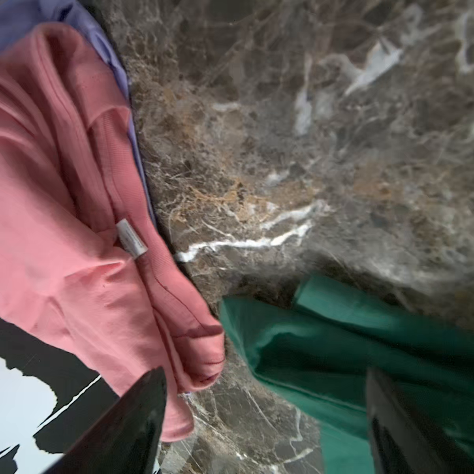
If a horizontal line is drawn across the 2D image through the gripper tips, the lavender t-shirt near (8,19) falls above it.
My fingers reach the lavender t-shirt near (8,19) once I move 6.2 in left, 4.9 in up and 5.6 in forward.
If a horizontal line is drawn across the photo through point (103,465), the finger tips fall above it.
